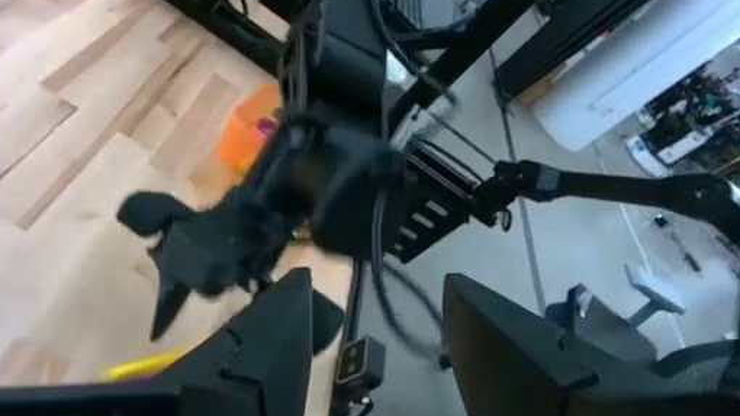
Please verify whether the lens is less than 3 cm from the surface at [195, 374]. Return a boolean.
false
What's nearer the camera in this picture, the surface at [724, 80] or the surface at [272, 296]?
the surface at [272, 296]
Which of the surface at [293, 261] and the surface at [521, 229] is at the greater distance from the camera?
the surface at [521, 229]
Which is at a greater distance from the camera, the surface at [379, 145] or the surface at [299, 205]?
the surface at [299, 205]
